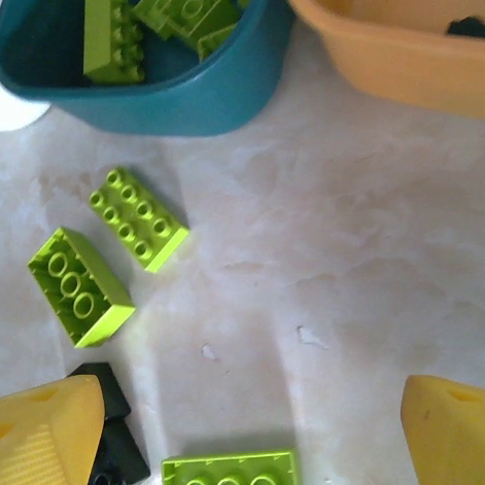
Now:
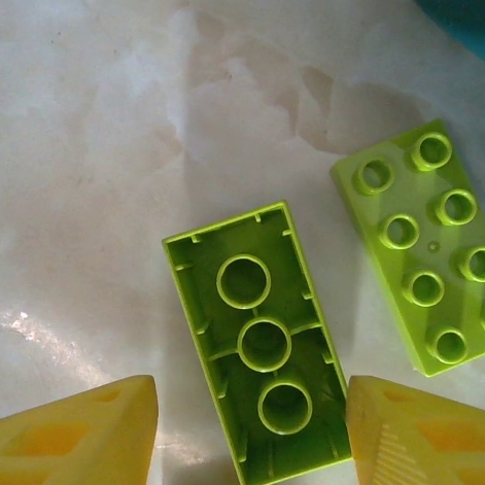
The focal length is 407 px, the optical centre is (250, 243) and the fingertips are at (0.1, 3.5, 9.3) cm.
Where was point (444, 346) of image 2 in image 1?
[143, 252]
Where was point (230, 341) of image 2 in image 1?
[58, 291]
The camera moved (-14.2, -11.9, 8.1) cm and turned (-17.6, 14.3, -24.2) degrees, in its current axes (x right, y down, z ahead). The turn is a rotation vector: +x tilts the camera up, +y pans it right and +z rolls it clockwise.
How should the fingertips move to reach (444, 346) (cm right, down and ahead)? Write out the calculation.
Same point in image 1: (143, 252)
Lens distortion: small
Without the rotation = (143, 252) rotated by (17.6, -14.3, 24.2) degrees = (52, 43)
Shift in x = 52 - 444 = -392 px
Pixels from centre = 52 - 250 = -198 px
Depth = (focal length * move right - pixels from centre * move ahead) / shift = (407 * (-14.2) - (-198) * 8.1) / (-392) = (-5779.4 - (-1603.8)) / (-392) = -4175.6 / (-392) = 10.7 cm
Right of the camera = (x - centre x) * depth / focal length = (444 - 250) * 10.7 / 407 = 5.1 cm
Down from the camera = (y - centre y) * depth / focal length = (346 - 243) * 10.7 / 407 = 2.7 cm
Offset = (right, down, depth) - fingertips = (5.1, 2.7, 10.7) - (0.1, 3.5, 9.3) = (5.0, -0.8, 1.4) cm
Would closing now pinch that exact spot? no
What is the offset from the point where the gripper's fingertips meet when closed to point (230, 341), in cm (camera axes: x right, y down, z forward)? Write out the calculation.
Same point in image 1: (58, 291)
Lens distortion: small
Without the rotation = (58, 291) rotated by (17.6, -14.3, 24.2) degrees = (-72, 37)
Shift in y = 37 - 341 = -304 px
Pixels from centre = 37 - 243 = -206 px
Depth = (focal length * move down - pixels from centre * move ahead) / shift = (407 * (-11.9) - (-206) * 8.1) / (-304) = (-4843.3 - (-1668.6)) / (-304) = -3174.7 / (-304) = 10.4 cm
Right of the camera = (x - centre x) * depth / focal length = (230 - 250) * 10.4 / 407 = -0.5 cm
Down from the camera = (y - centre y) * depth / focal length = (341 - 243) * 10.4 / 407 = 2.5 cm
Offset = (right, down, depth) - fingertips = (-0.5, 2.5, 10.4) - (0.1, 3.5, 9.3) = (-0.6, -1.0, 1.1) cm
Would closing now pinch that exact spot? maybe
